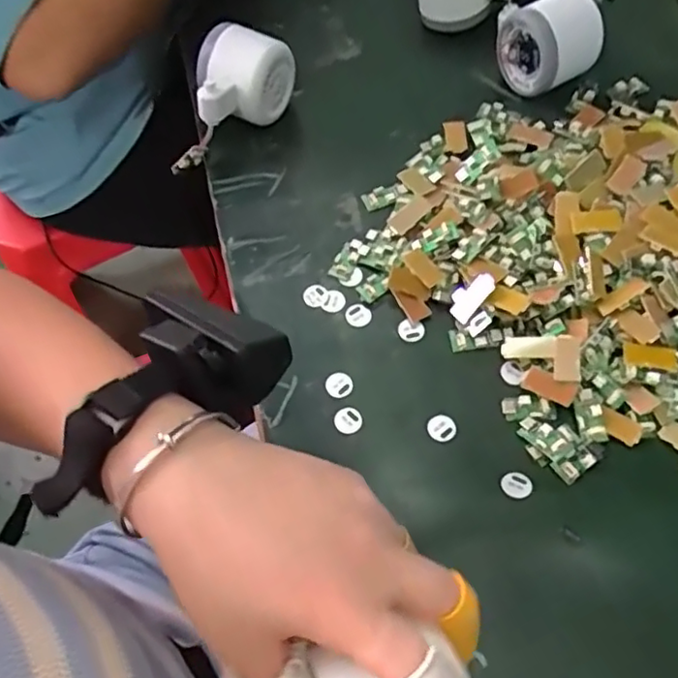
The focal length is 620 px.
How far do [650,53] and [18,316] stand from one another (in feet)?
1.67

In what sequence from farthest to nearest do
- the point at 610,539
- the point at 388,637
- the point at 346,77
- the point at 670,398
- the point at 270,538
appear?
1. the point at 346,77
2. the point at 670,398
3. the point at 610,539
4. the point at 270,538
5. the point at 388,637

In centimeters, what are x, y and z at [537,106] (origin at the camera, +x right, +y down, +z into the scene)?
(15.2, -17.7, 50.2)

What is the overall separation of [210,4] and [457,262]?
0.33 metres

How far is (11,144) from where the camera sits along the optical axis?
0.69 meters

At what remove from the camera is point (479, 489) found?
0.36m

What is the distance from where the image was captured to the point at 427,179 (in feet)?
1.53

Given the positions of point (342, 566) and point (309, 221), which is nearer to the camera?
point (342, 566)

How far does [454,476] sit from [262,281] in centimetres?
18.7

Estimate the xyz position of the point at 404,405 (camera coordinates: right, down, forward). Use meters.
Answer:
(0.041, 0.042, 0.386)

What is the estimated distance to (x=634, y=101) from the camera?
0.51 m

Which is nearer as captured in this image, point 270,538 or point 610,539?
point 270,538

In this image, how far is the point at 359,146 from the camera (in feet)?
1.62

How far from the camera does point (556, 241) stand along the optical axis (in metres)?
0.42

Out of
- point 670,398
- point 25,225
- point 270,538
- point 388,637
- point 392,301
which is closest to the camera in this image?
point 388,637

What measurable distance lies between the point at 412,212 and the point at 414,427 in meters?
0.16

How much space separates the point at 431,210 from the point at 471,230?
1.28 inches

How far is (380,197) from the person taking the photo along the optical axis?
46.4cm

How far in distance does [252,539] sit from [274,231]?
0.27 meters

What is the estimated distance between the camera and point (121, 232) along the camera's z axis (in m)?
0.82

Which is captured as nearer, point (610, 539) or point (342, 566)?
point (342, 566)

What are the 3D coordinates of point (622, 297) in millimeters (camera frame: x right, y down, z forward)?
(177, -25, 397)

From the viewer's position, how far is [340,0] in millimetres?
584
